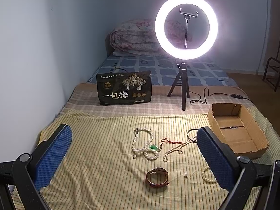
Operator: What is the maximum extent of the black snack bag at (x=124, y=88)? (Unit: cm) Tell me briefly.
Robot: It's about 23.7 centimetres long.
Operator: For a 30 centimetres opening, is the black snack bag at (x=124, y=88) narrow enough?
Robot: Yep.
Operator: For the yellow striped cloth at (x=95, y=186) and the tripod at (x=186, y=29), whose distance to the camera is larger? Tell me briefly.
Robot: That's the tripod.
Operator: What distance is the black snack bag at (x=124, y=88) from the camera at? (Unit: cm) Tell me briefly.
Robot: It's 65.4 centimetres away.
